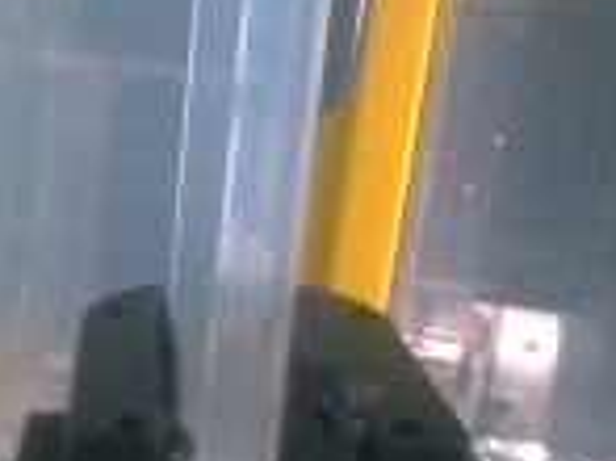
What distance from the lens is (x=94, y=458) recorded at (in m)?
0.07

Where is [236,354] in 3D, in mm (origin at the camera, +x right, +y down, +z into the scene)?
(-7, 12, 91)

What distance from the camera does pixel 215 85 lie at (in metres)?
0.09

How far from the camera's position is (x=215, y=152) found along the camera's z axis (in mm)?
88

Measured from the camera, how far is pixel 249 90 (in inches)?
3.43

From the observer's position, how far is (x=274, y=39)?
87 millimetres

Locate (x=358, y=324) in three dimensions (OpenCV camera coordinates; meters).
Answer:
(0.005, 0.010, 0.102)

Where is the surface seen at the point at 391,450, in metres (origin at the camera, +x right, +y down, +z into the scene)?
(0.007, 0.018, 0.077)

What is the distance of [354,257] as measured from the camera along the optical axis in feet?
0.59

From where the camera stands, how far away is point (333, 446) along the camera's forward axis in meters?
0.08

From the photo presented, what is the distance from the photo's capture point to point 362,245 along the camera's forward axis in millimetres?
178

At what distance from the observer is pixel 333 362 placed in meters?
0.09
